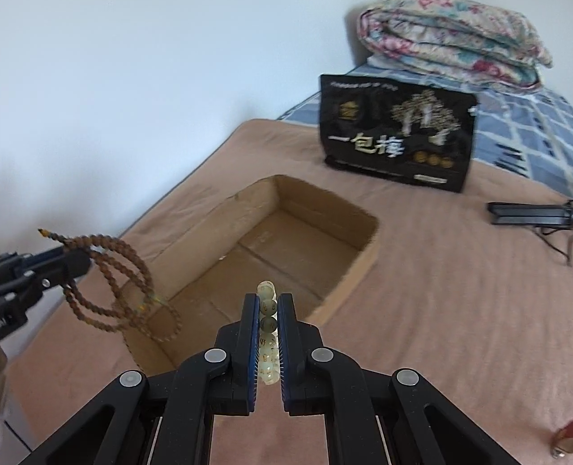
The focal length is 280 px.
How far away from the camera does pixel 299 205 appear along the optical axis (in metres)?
0.355

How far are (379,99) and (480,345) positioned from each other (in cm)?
32.7

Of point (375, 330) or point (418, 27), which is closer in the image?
point (375, 330)

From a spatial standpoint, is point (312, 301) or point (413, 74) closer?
point (312, 301)

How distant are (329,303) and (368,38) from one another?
38.40 inches

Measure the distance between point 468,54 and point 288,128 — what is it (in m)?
0.746

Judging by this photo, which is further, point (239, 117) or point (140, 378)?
point (239, 117)

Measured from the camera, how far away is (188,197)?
453mm

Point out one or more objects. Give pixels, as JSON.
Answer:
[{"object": "pale green bead bracelet", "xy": [267, 336]}, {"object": "necklace", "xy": [125, 286]}]

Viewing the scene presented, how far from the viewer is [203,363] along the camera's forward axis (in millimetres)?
70

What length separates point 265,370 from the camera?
11.0 cm

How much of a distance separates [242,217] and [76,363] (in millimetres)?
312

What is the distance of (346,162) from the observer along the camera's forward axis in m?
0.415

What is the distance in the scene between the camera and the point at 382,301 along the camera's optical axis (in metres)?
0.269

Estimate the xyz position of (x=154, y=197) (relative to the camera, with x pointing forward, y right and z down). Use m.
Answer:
(0.466, -0.243, -0.064)

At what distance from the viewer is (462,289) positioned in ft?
0.839

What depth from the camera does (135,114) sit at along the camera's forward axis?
1.232 feet

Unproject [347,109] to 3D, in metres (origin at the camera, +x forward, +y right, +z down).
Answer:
(0.365, 0.090, -0.178)
